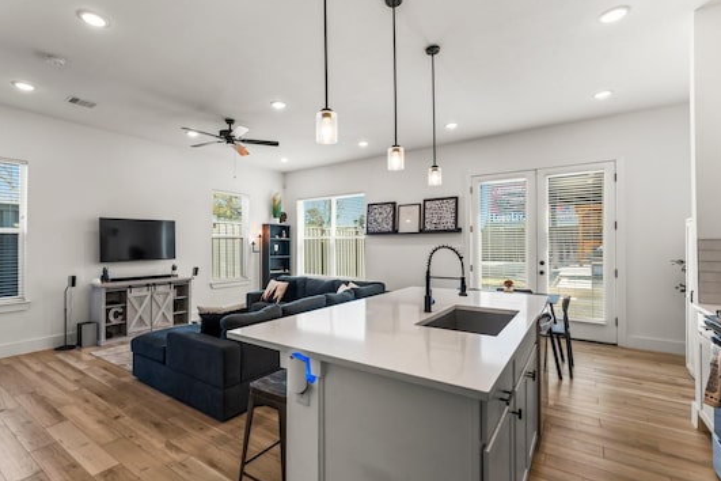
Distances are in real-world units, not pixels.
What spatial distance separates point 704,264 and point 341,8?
3.02m

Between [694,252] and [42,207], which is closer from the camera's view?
[694,252]

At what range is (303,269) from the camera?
7.74m

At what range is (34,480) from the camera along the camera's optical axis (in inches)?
79.8

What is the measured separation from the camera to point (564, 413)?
308 cm

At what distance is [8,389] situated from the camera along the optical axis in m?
3.22

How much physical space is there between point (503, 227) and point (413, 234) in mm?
1425

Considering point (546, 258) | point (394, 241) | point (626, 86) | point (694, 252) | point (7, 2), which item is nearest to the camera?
point (7, 2)

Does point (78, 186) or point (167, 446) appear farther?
point (78, 186)

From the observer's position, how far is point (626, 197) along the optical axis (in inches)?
191

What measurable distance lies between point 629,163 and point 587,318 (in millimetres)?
2018

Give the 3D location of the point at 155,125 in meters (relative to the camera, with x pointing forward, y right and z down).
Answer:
(4.83, -2.79, -1.55)

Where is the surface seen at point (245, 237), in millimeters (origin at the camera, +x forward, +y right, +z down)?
(7112, -2284, -64)

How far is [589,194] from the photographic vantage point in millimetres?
5053

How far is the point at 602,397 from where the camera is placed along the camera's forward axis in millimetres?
3379

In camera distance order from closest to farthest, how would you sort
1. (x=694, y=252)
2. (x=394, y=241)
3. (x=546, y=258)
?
(x=694, y=252)
(x=546, y=258)
(x=394, y=241)

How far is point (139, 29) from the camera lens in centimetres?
267

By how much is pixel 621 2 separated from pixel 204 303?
637 cm

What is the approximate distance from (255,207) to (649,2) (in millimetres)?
6252

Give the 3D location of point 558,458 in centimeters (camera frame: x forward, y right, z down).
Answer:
(246, 125, 139)

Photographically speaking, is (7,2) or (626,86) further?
(626,86)

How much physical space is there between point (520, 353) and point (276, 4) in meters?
2.61

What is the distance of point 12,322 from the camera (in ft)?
13.7
